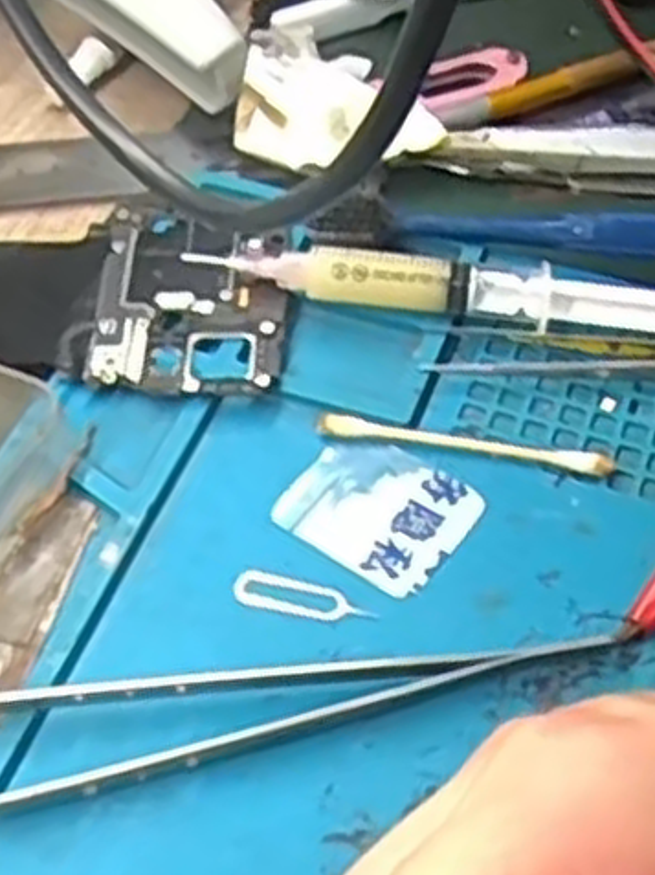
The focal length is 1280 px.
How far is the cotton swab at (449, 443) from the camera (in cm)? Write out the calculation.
Endpoints: (318, 425), (617, 470)
True size ≈ 7.3 cm
Size in pixels = √((617 − 318)² + (470 − 425)²) = 302 px
Distance from the camera = focal length × true size / size in pixels = 1280 × 7.3 / 302 = 30.9 cm
